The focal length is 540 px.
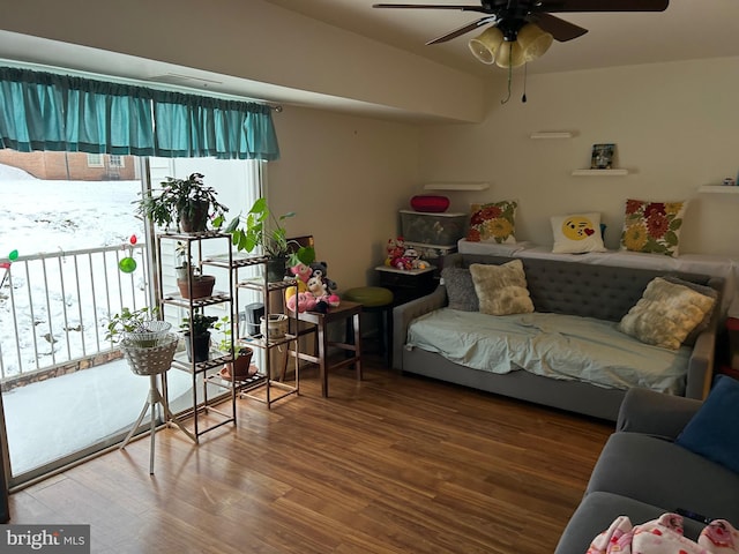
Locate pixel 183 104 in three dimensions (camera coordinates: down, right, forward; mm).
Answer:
(-1027, -1109, 3191)

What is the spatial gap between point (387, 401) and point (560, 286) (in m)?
1.75

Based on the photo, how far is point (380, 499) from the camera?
2.66 meters

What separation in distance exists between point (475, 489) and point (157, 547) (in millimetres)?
1517

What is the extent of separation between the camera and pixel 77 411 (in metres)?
3.66

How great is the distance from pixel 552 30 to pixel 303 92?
5.05ft

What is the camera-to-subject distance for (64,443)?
3232mm

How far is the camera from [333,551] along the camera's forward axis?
229cm

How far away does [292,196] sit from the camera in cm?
415

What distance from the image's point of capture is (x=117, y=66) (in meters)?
2.58

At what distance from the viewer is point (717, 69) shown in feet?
13.2

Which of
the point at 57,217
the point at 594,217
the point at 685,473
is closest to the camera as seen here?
the point at 685,473

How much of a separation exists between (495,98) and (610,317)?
2.28 meters

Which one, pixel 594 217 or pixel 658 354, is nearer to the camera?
pixel 658 354

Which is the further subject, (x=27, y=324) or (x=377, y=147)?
(x=377, y=147)

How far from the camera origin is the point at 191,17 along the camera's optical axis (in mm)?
2492

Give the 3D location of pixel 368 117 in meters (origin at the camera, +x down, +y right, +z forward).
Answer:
(-1.40, -0.01, 4.70)

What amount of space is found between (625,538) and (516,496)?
1.21 m

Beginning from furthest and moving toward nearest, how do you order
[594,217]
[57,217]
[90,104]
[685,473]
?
[594,217]
[57,217]
[90,104]
[685,473]

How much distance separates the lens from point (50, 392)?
389cm

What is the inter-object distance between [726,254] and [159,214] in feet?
13.5

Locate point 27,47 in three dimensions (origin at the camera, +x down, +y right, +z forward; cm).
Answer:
(-95, -142, 222)

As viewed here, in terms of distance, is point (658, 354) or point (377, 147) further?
point (377, 147)
